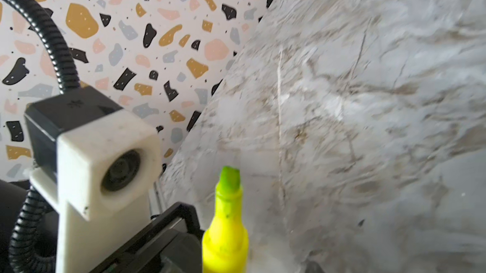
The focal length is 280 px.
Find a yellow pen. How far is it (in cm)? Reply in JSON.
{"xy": [226, 241], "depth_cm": 8.1}
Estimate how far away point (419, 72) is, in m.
0.274
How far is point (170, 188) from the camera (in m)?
0.583
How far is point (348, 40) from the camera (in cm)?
37.8
